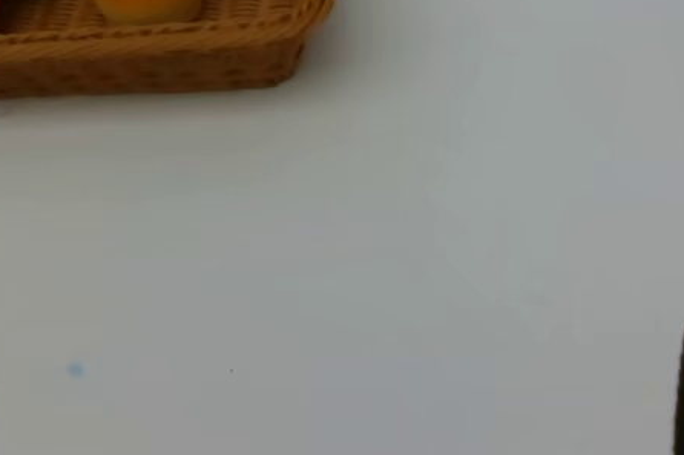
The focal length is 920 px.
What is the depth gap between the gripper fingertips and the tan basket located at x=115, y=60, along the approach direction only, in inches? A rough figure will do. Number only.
15
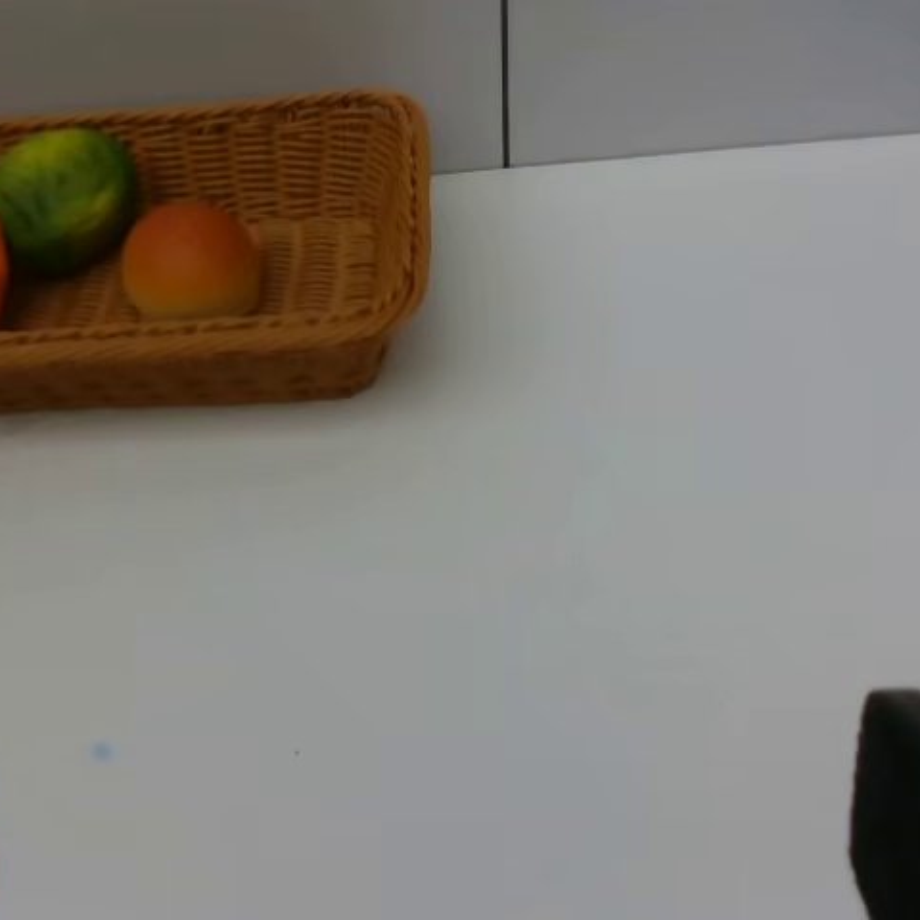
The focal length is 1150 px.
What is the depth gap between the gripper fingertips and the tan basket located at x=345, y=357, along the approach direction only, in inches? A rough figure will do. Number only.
16
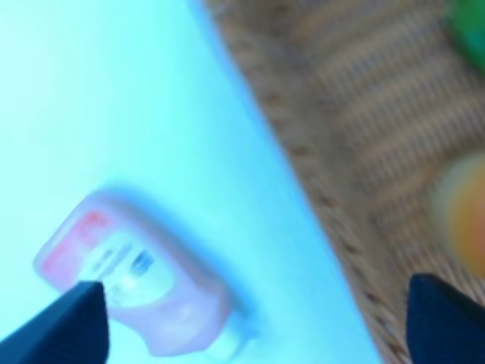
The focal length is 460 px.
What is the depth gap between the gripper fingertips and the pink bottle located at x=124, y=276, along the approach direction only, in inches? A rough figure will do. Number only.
4
